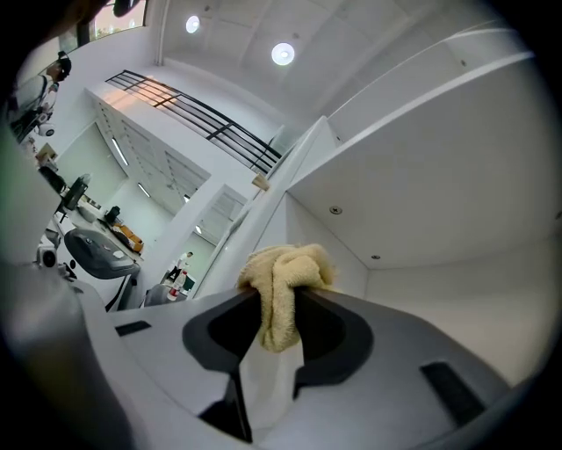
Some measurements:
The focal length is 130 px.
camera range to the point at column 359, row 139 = 3 inches
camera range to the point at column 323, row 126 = 11 inches
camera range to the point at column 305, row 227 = 6 inches
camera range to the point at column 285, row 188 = 6 inches
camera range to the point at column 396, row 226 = 5 inches
